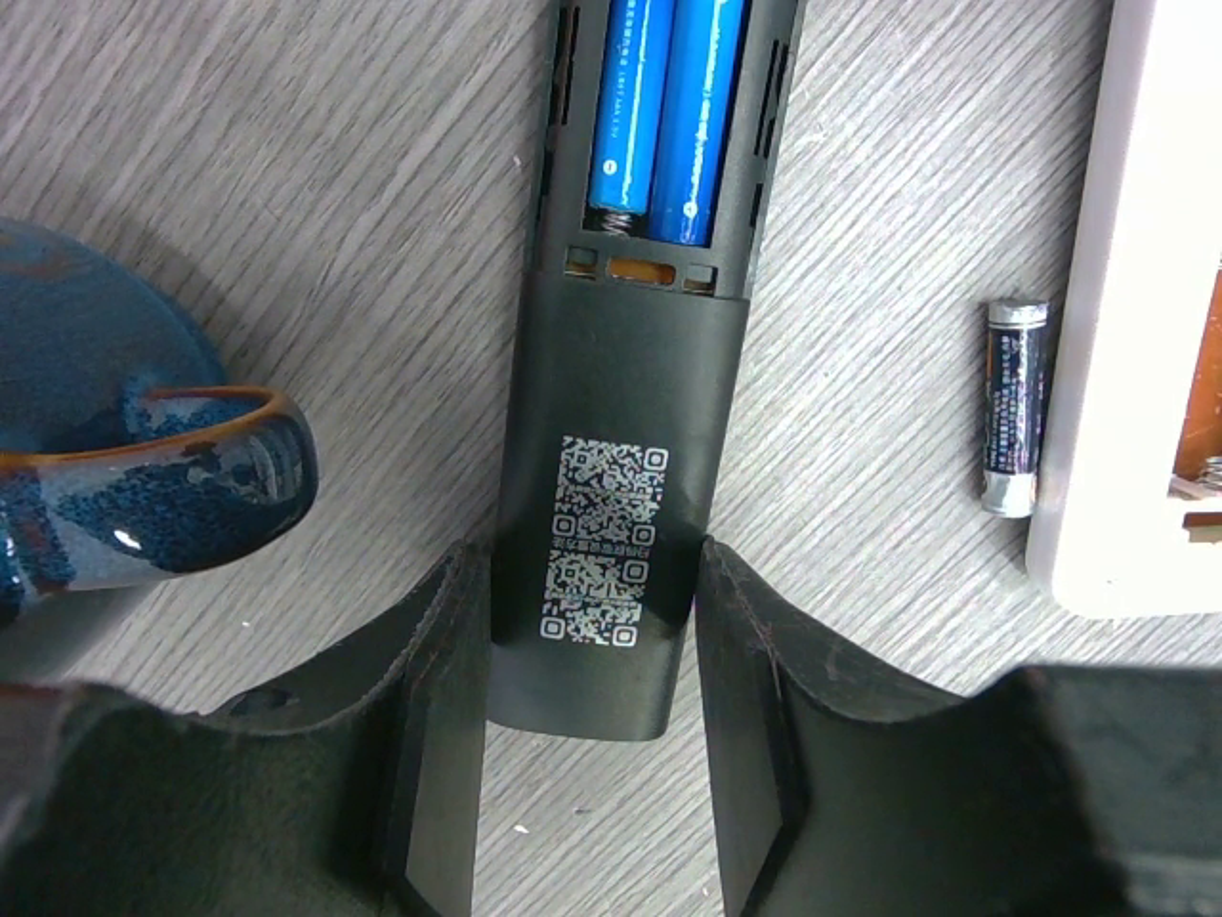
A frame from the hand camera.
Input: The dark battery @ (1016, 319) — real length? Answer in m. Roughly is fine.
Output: 0.04 m
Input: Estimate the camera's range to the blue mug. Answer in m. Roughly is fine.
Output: 0.07 m
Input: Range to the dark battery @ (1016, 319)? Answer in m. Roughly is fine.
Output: 0.14 m
